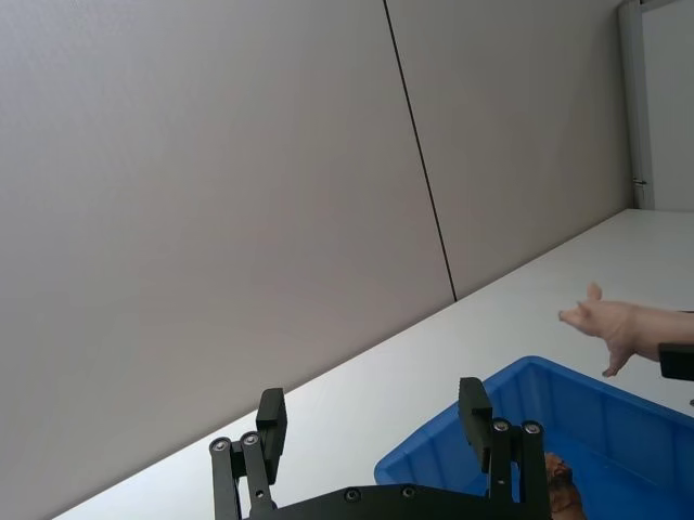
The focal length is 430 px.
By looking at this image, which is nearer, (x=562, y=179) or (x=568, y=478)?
(x=568, y=478)

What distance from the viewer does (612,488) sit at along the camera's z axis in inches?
12.20

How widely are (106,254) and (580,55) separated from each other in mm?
742

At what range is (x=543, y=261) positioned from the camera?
68.7cm

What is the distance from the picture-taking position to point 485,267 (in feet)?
2.214

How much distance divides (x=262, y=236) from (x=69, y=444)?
0.980 ft

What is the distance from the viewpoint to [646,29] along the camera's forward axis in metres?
0.659

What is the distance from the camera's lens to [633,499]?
298 millimetres

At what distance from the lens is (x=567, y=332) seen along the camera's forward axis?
1.654 feet

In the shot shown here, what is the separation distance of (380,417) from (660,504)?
244 millimetres

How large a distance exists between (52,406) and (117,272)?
15.0 centimetres

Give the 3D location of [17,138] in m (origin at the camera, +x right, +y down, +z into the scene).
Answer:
(-0.307, -0.107, 0.392)

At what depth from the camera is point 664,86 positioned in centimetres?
66.8

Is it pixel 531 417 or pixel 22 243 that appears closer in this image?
pixel 531 417

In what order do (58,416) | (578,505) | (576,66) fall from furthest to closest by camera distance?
1. (576,66)
2. (58,416)
3. (578,505)

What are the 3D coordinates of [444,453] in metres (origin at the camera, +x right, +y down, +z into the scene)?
(0.072, 0.152, 0.324)

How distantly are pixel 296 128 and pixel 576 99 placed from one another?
1.588 ft

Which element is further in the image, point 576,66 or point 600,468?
point 576,66

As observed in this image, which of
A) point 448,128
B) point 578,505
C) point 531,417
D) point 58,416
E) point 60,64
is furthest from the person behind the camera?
point 448,128

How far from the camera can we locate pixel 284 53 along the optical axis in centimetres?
49.0

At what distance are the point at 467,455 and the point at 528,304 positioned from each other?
302 millimetres

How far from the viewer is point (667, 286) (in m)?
0.533

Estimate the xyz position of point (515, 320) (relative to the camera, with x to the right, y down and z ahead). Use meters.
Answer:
(0.217, 0.087, 0.555)
